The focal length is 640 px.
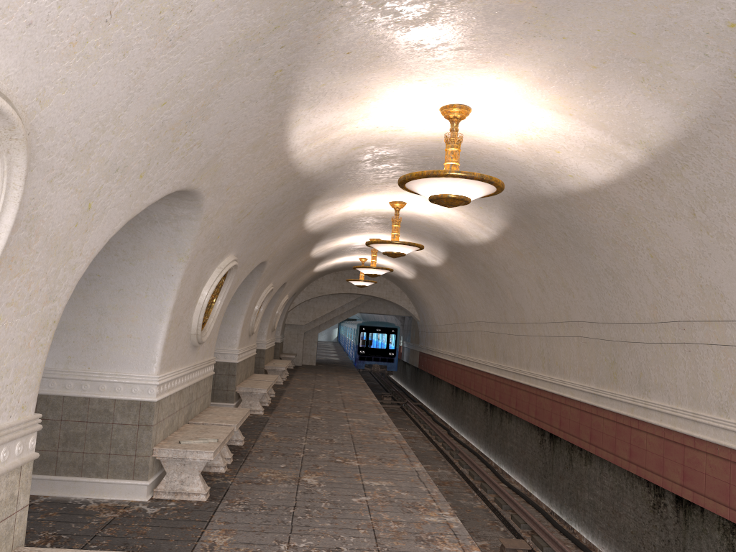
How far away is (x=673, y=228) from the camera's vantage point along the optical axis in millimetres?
6163

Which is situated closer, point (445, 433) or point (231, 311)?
point (231, 311)

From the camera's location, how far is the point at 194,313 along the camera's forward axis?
753 centimetres

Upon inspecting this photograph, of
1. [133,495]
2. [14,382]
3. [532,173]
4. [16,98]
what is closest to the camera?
[16,98]

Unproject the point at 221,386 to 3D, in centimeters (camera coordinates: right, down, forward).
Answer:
(-283, 213, 1229)

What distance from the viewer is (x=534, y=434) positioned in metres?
11.9

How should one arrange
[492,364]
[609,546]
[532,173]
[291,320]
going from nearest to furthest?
1. [532,173]
2. [609,546]
3. [492,364]
4. [291,320]

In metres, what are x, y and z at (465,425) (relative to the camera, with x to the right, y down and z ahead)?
(2.67, 4.10, 17.45)

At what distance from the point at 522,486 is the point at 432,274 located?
23.2 ft

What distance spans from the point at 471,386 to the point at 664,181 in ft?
38.1

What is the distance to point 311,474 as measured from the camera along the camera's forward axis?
7895mm

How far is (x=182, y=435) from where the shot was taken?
7109 millimetres

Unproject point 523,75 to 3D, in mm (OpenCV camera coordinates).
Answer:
(1263, -1631, 5174)

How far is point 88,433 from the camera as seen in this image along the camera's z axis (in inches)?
248

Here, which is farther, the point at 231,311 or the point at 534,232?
the point at 231,311

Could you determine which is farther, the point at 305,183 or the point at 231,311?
the point at 231,311

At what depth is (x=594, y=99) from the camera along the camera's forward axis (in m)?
5.24

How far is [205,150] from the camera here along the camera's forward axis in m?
4.55

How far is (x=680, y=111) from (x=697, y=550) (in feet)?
15.3

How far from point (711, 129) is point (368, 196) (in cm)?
610

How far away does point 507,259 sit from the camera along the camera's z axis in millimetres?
11214

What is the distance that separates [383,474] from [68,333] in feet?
13.6

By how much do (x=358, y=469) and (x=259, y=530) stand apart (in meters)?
2.78
